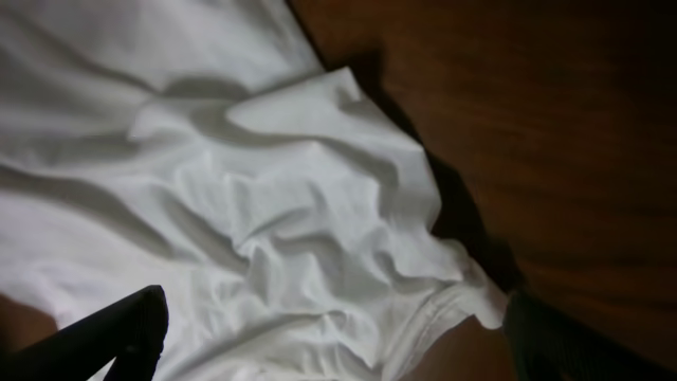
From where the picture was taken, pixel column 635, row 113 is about 6 inches away.
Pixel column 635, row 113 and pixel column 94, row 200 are 15 inches apart.
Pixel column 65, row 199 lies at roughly 13 inches from the camera.
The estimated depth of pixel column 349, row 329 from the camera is 10 inches.
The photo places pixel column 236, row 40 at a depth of 9 inches.
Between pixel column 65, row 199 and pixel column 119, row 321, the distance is 13 inches.
